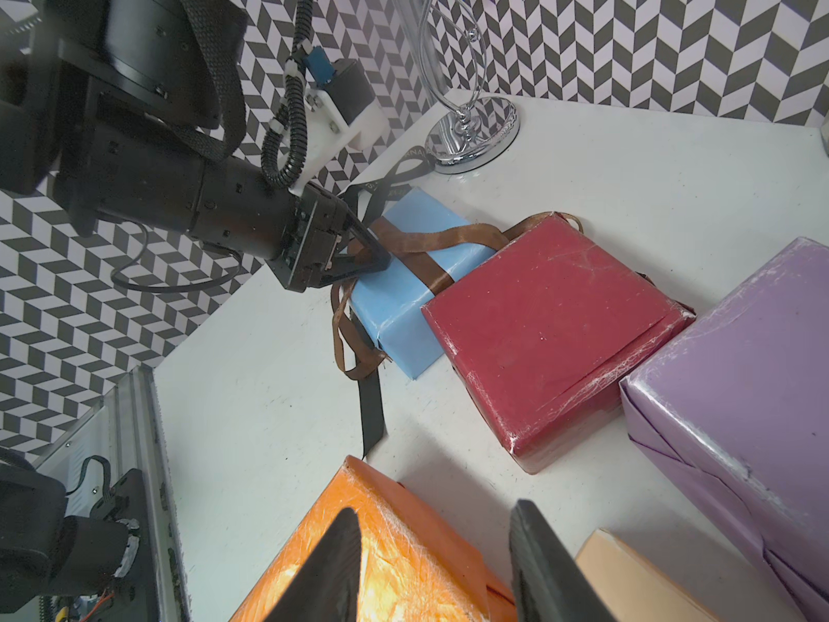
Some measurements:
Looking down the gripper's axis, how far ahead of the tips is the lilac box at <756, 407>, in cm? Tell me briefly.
It's 7.3 cm.

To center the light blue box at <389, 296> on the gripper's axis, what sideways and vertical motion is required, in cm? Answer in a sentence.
The gripper should go 2.2 cm to the left and 3.3 cm down.

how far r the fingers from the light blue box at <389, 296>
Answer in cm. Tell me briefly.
About 23.1 cm from the light blue box at <389, 296>.

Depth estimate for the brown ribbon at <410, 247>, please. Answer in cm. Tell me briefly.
Close to 33.4 cm.

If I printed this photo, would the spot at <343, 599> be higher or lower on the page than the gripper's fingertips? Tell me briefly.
In the photo, the spot at <343, 599> appears lower than the gripper's fingertips.

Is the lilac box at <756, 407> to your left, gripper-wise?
no

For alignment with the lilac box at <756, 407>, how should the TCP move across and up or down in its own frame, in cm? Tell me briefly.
Shift 16.3 cm to the right and 2.1 cm down.

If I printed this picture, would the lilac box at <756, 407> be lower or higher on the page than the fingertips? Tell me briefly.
The lilac box at <756, 407> is higher in the picture.

